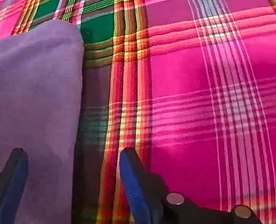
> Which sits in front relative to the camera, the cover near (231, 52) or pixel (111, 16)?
the cover near (231, 52)
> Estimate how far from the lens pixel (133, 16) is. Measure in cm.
about 21.2cm
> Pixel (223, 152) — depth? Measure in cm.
about 13.2cm
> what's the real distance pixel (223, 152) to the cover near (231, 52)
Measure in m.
about 0.075m
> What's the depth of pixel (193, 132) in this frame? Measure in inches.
about 5.6in
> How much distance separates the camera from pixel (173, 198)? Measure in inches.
about 3.4in
